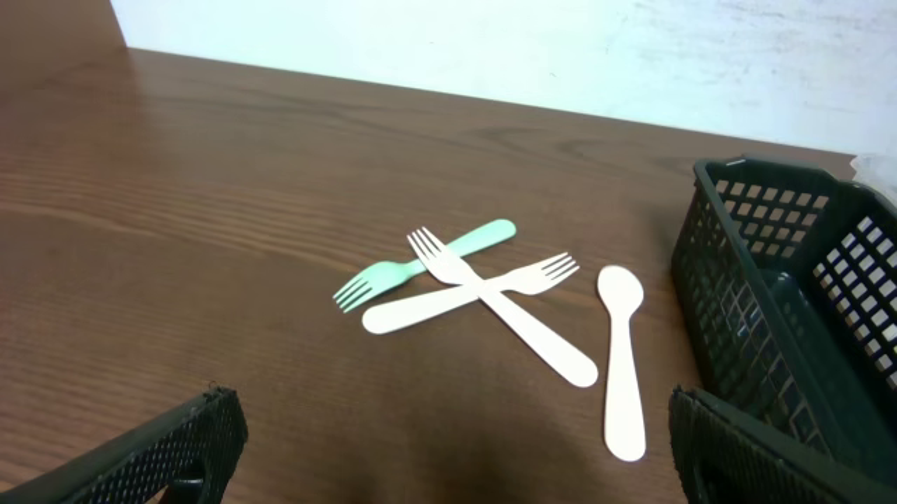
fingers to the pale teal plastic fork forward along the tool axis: 21.0 centimeters
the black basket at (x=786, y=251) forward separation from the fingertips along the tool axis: 25.0 centimeters
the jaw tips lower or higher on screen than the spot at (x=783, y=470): higher
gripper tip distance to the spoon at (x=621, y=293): 27.1 centimeters
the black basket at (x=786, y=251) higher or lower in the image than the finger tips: higher
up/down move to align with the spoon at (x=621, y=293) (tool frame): down 10.2 centimeters
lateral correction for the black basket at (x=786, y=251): right
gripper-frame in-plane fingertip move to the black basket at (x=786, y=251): right 26.5 centimeters, then down 8.4 centimeters
